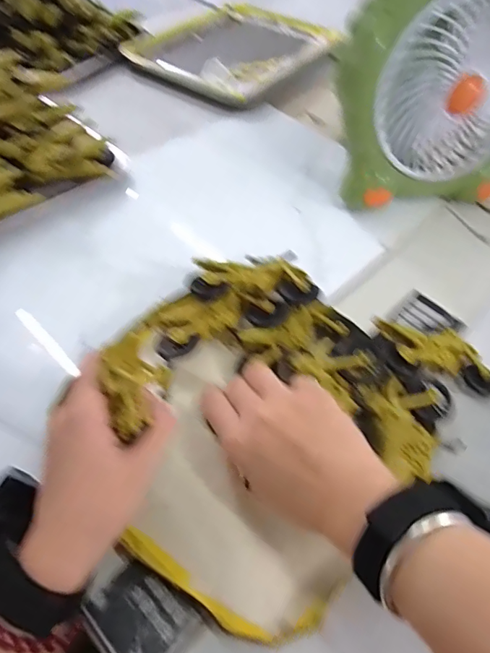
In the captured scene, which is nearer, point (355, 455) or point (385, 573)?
point (385, 573)

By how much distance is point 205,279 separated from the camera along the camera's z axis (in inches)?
16.26

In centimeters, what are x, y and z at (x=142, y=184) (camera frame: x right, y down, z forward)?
(-12.0, -16.7, 53.4)

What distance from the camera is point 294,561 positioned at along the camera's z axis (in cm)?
31.7

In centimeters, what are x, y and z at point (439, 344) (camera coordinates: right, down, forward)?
(16.9, 1.6, 39.9)

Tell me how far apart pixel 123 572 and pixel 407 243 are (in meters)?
0.423

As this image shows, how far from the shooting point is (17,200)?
0.487 meters

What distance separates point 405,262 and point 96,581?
407 mm

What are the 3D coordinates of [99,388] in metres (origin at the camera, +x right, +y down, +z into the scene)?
(-0.089, 0.038, 0.284)

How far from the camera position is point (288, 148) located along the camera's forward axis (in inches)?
24.77

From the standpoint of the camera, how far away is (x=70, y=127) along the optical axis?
0.533 m

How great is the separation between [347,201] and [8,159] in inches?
14.97

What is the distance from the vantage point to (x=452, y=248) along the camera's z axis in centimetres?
51.5

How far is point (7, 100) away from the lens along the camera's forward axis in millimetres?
501

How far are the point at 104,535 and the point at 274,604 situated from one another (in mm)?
124

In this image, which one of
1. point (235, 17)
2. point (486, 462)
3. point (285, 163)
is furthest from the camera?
point (235, 17)

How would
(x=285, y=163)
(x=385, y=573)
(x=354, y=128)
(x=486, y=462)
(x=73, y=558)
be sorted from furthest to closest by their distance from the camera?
1. (x=285, y=163)
2. (x=354, y=128)
3. (x=486, y=462)
4. (x=73, y=558)
5. (x=385, y=573)

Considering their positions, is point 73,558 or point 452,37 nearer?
point 73,558

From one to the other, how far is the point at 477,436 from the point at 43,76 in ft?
2.011

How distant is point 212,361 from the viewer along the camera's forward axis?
0.395 m

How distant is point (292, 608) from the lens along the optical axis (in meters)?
0.305

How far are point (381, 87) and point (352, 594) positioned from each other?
44.2 centimetres

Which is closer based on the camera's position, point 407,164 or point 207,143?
point 407,164
